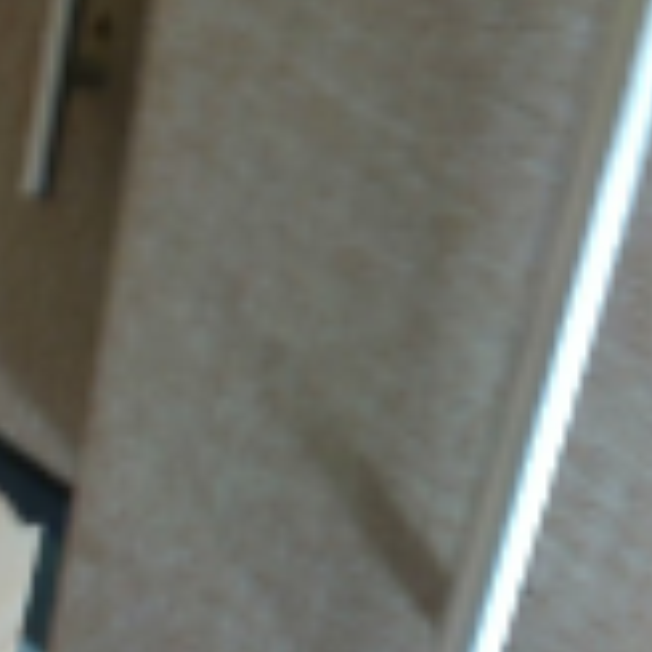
**If I drew a straight line from the thin silver bar handle at pixel (59,51) to the surface at (282,322), how long would it be (cm)? Digits only.**
21.1

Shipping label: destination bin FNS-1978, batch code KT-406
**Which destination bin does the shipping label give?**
FNS-1978

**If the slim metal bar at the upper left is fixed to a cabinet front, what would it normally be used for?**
Pulling it open

**I want to know how far the surface at (568,107) is from the camera. Use cm. Digits only.**
19.4

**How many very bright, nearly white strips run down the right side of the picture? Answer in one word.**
One

**Pick the nearer of the surface at (186,91) and the thin silver bar handle at pixel (59,51).**
surface at (186,91)

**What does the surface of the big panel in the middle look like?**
It is greyish-brown with a faint, mottled texture.

